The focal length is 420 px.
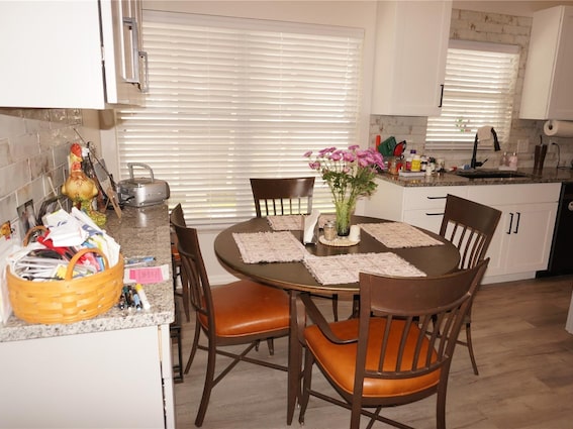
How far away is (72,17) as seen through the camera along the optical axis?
107 centimetres

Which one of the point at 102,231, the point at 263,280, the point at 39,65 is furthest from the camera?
the point at 263,280

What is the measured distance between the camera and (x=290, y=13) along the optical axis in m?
3.21

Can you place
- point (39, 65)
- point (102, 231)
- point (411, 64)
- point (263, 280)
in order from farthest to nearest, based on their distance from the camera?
point (411, 64), point (263, 280), point (102, 231), point (39, 65)

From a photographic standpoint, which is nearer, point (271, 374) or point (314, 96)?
point (271, 374)

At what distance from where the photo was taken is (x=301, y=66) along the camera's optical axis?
11.0 ft

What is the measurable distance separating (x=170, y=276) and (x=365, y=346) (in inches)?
28.3

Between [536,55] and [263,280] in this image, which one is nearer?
[263,280]

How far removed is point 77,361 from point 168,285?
0.33 meters

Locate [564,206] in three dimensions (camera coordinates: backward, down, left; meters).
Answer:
(-3.56, -0.07, -2.39)

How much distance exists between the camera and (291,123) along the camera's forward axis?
3469 mm

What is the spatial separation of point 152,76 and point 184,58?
27cm

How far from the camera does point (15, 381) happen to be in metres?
1.15

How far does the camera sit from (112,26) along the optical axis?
1.16 metres

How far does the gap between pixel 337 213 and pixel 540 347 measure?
1.68 m

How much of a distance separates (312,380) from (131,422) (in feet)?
4.21

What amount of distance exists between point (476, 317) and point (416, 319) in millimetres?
930

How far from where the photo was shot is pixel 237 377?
2.35 meters

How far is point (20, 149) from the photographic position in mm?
1539

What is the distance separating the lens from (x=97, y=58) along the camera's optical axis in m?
1.10

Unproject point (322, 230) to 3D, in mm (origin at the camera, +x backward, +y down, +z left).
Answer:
(-2346, 90, -204)

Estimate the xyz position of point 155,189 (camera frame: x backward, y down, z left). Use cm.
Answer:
(-260, -15, 80)
